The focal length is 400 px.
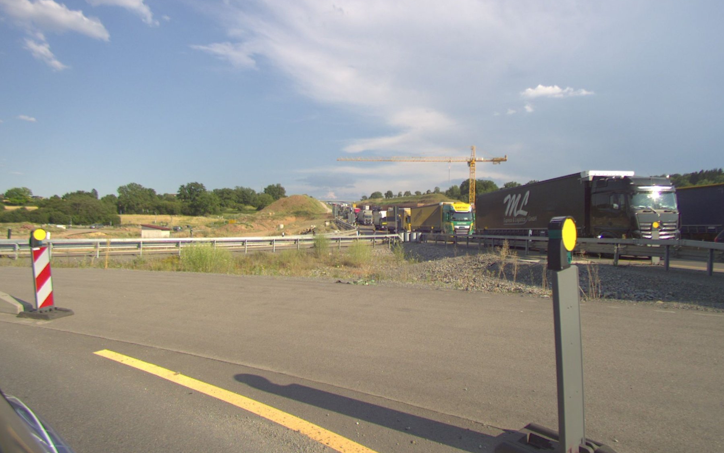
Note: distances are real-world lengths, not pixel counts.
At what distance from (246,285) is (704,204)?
90.6ft

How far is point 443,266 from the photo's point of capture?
1968 cm

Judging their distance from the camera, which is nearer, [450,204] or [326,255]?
[326,255]

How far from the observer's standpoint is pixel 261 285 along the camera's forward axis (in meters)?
9.82

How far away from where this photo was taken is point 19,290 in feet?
31.4

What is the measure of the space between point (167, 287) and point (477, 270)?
11.9 m

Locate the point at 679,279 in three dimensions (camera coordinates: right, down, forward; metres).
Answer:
(7.52, 1.22, 9.53)

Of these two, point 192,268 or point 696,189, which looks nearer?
point 192,268

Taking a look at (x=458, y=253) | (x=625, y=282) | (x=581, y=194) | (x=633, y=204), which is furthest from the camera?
(x=458, y=253)

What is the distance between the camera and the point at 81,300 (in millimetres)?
8165

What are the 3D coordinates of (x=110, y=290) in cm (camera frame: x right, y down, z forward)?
(-590, 145, 941)

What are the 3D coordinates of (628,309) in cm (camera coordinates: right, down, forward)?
(431, 129, 650)

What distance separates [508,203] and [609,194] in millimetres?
9551

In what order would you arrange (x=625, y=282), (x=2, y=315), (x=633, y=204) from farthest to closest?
(x=633, y=204), (x=625, y=282), (x=2, y=315)

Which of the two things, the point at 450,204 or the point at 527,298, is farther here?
the point at 450,204

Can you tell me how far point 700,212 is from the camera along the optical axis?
24.5 meters

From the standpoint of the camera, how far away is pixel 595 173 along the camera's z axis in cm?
1964

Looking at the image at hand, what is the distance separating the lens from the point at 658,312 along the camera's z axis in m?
6.18

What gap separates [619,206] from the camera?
1743 cm

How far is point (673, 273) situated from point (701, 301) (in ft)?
12.5

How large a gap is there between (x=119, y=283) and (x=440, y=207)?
35435 mm

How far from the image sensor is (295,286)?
9549 mm

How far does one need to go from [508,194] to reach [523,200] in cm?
202
